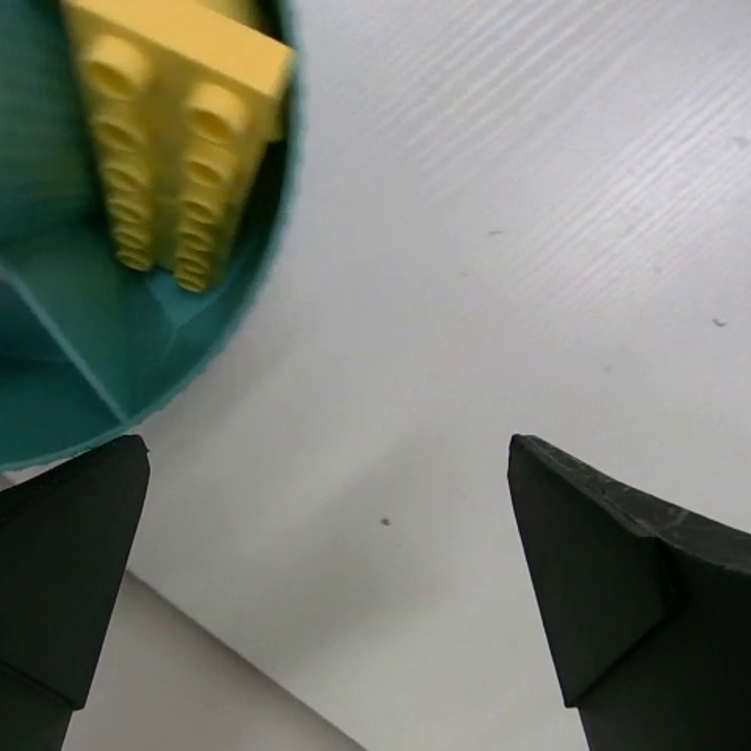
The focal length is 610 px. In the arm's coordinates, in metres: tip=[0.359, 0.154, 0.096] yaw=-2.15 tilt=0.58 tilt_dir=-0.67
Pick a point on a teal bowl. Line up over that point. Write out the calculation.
Teal bowl: pixel (7, 351)
Where the gripper would land: (318, 359)
Error right in the image: about -0.094 m
Error up in the image: about 0.015 m
Image right, in the arm's axes = (cos(yaw), sin(yaw)) = (cos(-2.15), sin(-2.15)) = (-0.547, -0.837)
Image up, in the arm's axes = (-sin(yaw), cos(yaw)) = (0.837, -0.547)
Move = error right * image right + error up * image up = -0.094 * (-0.547, -0.837) + 0.015 * (0.837, -0.547) = (0.064, 0.070) m
Target = tip + move = (0.359, 0.154) + (0.064, 0.070) = (0.423, 0.224) m
Distance to move = sqrt(0.064^2 + 0.070^2) = 0.095 m
Lined up to begin with (within 0.02 m)? 0.095 >= 0.02, so no
